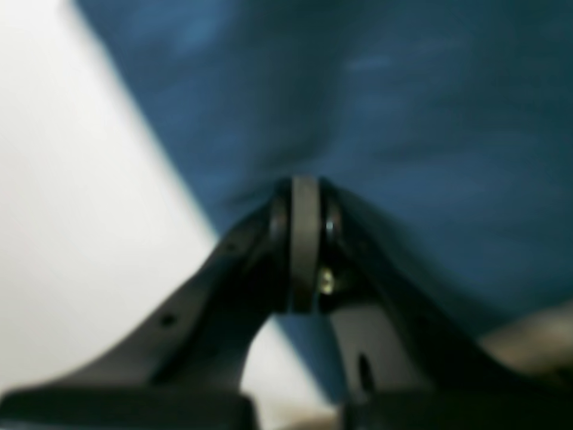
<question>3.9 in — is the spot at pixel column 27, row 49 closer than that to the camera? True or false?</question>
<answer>false</answer>
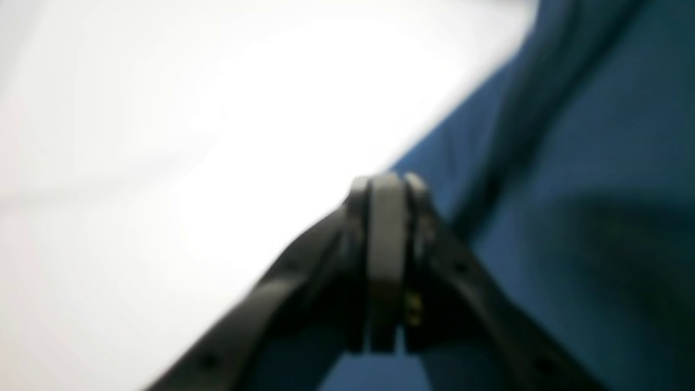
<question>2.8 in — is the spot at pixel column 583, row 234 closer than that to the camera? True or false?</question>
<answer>false</answer>
